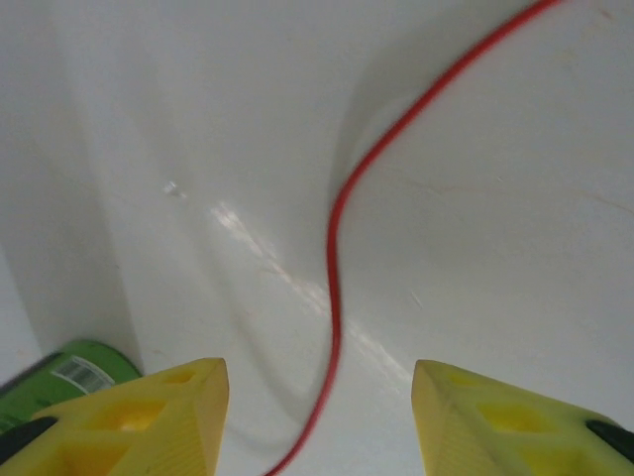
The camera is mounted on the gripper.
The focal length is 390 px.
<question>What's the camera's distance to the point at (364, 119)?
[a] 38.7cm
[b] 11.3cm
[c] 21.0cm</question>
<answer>[b]</answer>
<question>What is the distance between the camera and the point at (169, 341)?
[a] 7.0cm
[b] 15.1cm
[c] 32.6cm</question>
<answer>[b]</answer>
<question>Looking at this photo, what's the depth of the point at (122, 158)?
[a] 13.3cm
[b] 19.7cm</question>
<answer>[a]</answer>
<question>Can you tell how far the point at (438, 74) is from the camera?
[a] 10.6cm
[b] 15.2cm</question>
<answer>[a]</answer>
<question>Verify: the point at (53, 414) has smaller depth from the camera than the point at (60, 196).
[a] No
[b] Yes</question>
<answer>[b]</answer>
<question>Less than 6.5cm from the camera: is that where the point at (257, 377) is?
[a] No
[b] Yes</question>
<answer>[a]</answer>
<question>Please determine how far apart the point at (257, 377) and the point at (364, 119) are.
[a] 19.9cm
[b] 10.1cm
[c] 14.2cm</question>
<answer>[b]</answer>
